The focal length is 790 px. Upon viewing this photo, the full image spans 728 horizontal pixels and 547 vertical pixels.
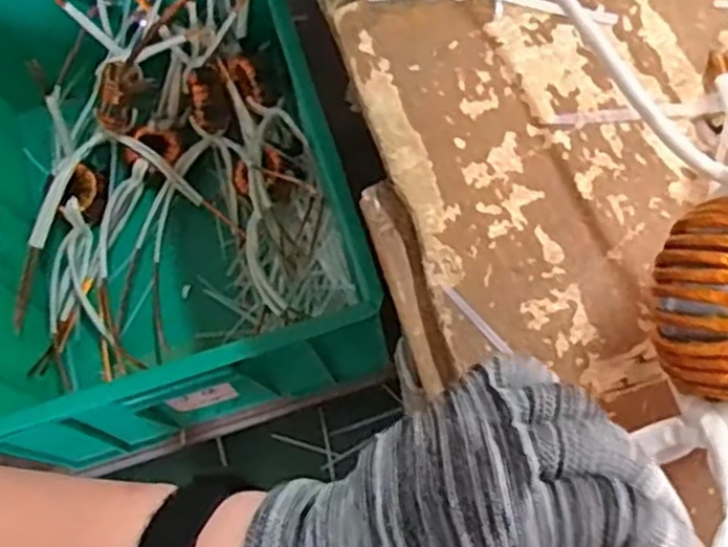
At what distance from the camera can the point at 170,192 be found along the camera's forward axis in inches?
40.03

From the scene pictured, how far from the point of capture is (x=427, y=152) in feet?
1.226

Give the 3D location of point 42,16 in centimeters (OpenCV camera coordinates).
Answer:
(-39.3, -31.5, 101.1)

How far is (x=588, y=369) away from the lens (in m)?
0.332

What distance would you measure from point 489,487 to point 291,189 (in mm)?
797

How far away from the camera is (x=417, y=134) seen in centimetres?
37.7

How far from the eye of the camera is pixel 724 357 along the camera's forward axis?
262mm

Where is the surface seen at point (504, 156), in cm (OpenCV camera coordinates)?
(6.7, -5.4, 37.0)

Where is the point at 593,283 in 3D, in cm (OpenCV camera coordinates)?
(10.3, 0.5, 34.3)

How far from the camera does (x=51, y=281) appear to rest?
3.176 feet

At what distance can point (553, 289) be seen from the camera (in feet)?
1.129

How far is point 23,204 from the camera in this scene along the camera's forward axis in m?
1.018

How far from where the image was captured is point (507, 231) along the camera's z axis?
1.169 feet
